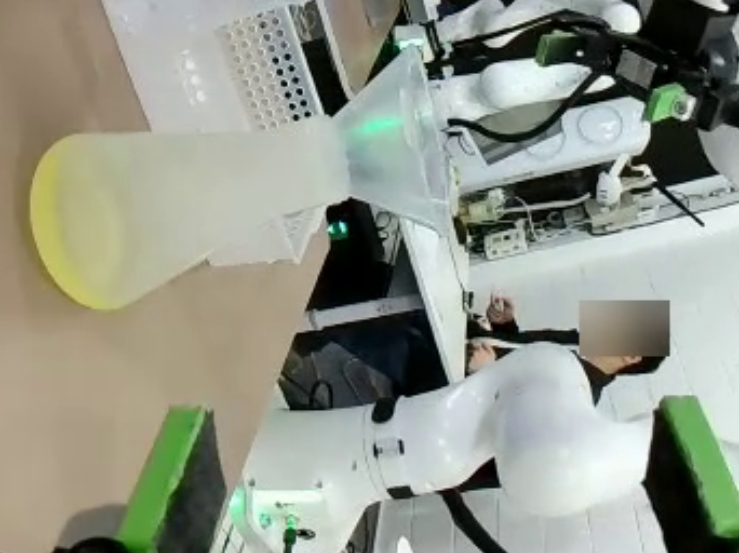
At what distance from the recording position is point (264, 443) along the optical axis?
33.72 inches

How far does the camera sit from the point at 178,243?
1.322ft

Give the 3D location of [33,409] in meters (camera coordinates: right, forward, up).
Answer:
(-0.171, 0.371, -0.070)

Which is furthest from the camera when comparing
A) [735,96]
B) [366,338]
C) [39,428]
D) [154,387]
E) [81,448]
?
[366,338]

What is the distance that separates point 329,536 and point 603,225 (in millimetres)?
4242

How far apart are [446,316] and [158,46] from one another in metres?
1.678

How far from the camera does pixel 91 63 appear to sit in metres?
0.484

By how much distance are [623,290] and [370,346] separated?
7.702 ft

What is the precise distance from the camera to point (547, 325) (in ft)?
14.123

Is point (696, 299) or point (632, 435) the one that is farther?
point (696, 299)

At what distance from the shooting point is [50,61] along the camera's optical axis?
44.0 centimetres

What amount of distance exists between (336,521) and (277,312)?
292 mm

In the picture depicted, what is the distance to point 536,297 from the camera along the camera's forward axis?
14.858 feet

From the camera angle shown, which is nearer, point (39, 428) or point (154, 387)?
point (39, 428)

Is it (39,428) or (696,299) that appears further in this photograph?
(696,299)

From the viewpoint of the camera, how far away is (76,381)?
0.413m

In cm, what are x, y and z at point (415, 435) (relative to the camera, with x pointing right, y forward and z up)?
(4.8, 82.2, -16.9)

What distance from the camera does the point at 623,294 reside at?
14.200ft

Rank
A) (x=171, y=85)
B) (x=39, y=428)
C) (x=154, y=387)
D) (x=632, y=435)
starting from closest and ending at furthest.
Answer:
1. (x=39, y=428)
2. (x=154, y=387)
3. (x=171, y=85)
4. (x=632, y=435)

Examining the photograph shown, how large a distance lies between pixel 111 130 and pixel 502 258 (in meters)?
4.570

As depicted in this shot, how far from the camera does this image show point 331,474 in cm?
83.3

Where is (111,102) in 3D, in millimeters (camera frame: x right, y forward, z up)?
(-177, 504, 115)

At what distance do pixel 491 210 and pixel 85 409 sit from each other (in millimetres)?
2812
